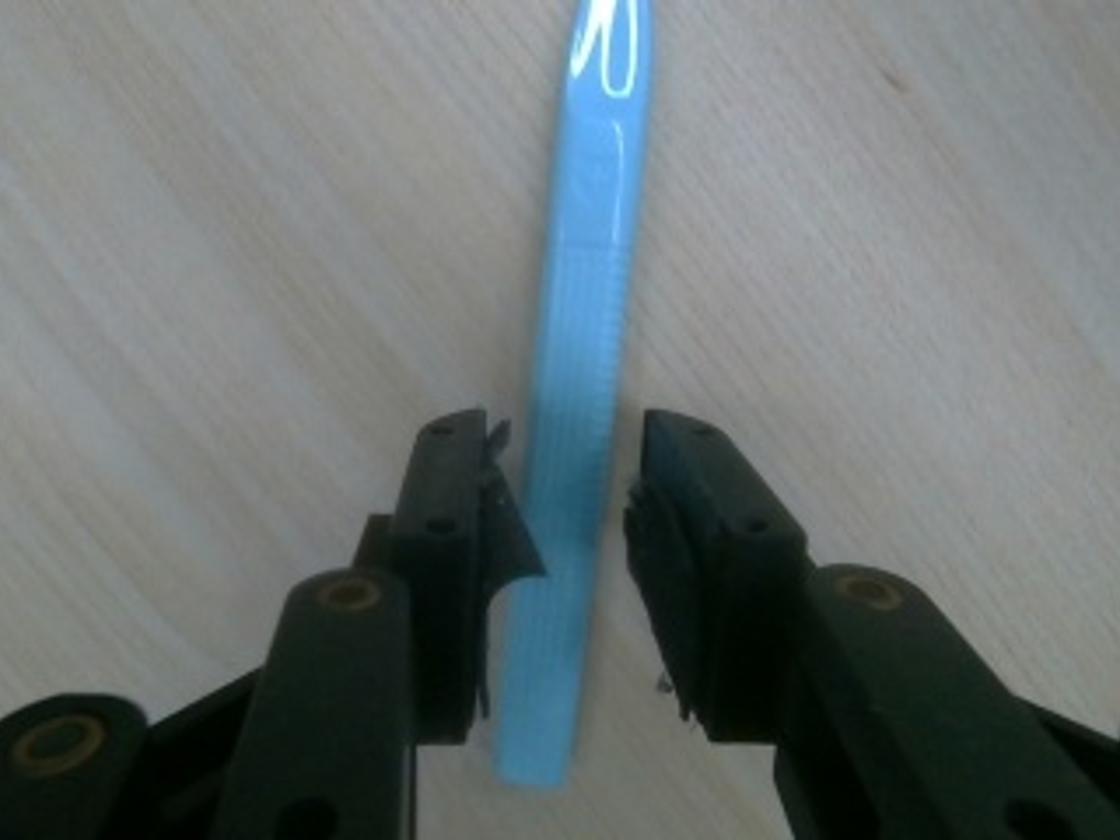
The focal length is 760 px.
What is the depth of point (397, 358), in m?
0.12
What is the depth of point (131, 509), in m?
0.13
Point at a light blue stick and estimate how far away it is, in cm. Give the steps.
Position in the image: (607, 85)
Endpoints: (534, 388), (614, 396)
Span in pixels = sqrt((614 - 534)**2 + (396 - 388)**2) = 80 px
True span ~ 1.2 cm
Distance = focal length * true span / span in pixels = 760 * 1.2 / 80 = 11.4 cm
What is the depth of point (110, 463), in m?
0.13
